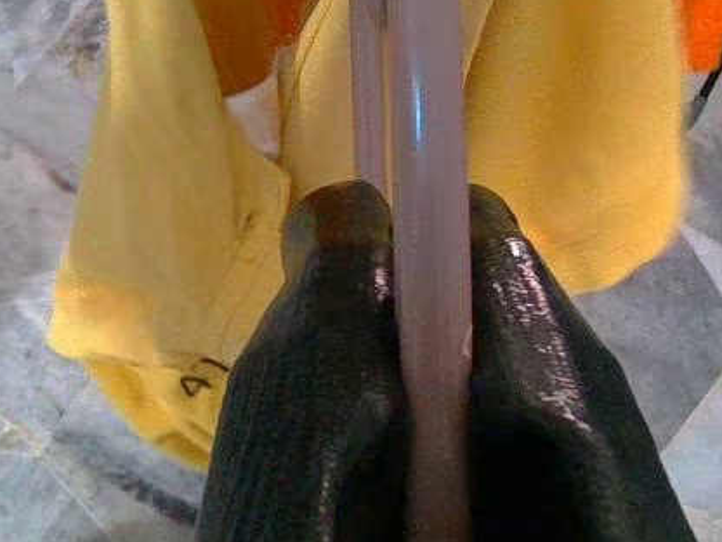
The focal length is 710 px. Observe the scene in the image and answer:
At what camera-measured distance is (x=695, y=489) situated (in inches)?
35.01

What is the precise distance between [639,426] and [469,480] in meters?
0.01

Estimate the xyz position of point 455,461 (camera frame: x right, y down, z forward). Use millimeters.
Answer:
(8, 17, 64)

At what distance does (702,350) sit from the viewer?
100.7 centimetres

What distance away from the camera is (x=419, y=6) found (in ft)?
0.22

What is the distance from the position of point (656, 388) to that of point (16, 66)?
1077mm

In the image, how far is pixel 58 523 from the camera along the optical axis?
0.75 meters

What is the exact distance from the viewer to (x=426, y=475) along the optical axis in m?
0.06

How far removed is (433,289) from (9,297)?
3.060 feet

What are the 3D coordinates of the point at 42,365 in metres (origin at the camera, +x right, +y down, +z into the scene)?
(-0.374, 0.110, 0.844)

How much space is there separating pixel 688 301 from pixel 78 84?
1.00m

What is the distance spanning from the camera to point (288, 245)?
0.08m

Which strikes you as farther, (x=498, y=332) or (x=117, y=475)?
(x=117, y=475)

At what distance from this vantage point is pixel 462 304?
0.07m

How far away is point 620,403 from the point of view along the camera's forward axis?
0.200 ft

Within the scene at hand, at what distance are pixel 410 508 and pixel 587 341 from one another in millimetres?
22

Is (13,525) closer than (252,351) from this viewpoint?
No

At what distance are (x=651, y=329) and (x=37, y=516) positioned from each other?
81.4 centimetres

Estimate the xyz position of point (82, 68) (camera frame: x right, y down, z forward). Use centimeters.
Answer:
(-45.4, -32.9, 112.6)

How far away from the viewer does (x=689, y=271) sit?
3.569 feet

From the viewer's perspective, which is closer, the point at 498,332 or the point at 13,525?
the point at 498,332
